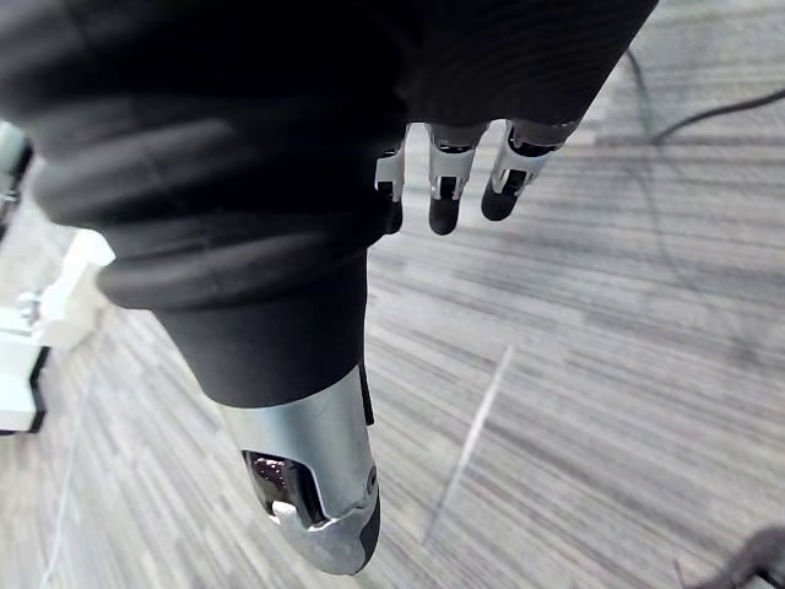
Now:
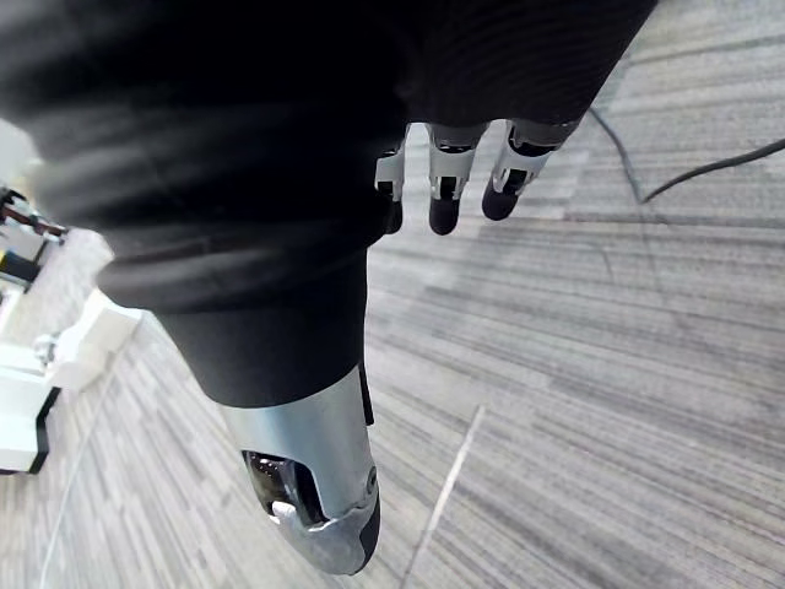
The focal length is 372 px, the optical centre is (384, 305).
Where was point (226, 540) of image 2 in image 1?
[247, 485]
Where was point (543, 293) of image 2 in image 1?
[575, 226]
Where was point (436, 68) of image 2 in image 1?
on the gripper
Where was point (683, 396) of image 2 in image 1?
[727, 326]
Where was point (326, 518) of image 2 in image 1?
on the gripper
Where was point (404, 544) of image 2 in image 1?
[434, 479]
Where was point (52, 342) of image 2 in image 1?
[35, 300]
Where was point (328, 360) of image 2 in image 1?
on the gripper
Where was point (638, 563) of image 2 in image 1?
[678, 487]
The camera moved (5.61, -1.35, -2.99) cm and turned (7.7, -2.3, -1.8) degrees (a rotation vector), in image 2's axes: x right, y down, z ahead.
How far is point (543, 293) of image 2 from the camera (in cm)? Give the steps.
Match in image 1: (575, 226)
Lens distortion: small
Corrected for the turn = (575, 226) rotated by (-7.7, 2.3, 1.8) degrees = (592, 282)
Shift in x = 592 - 543 = 49 px
Pixels from centre = 592 - 384 = 208 px
Depth = (focal length * move right - pixels from centre * move ahead) / shift = (372 * 5.61 - 208 * (-2.99)) / 49 = (2086.92 - (-621.92)) / 49 = 2708.84 / 49 = 55.3 cm
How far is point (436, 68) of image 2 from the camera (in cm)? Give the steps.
Match in image 1: it moves with the camera, so can't triangulate
Depth ≈ 7.0 cm
